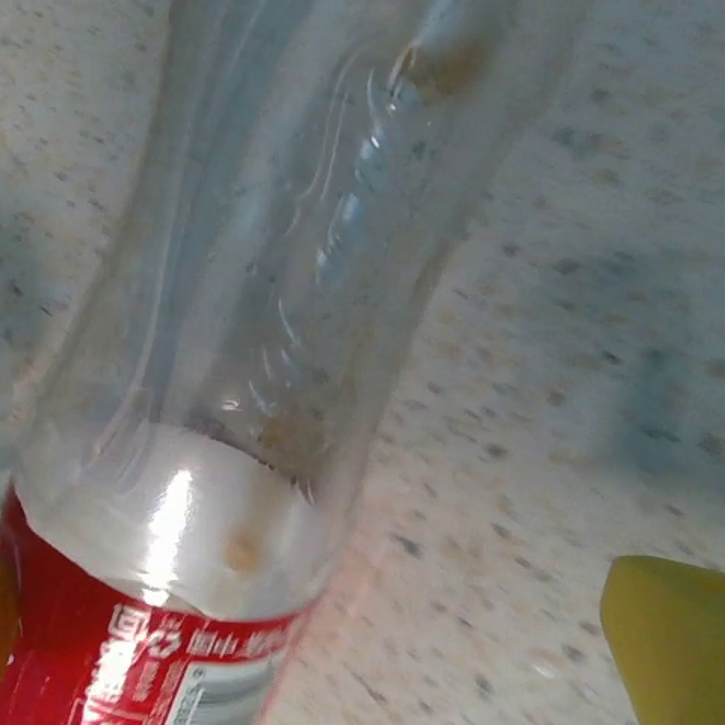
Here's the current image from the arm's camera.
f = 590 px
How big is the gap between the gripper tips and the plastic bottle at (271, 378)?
0.057 m
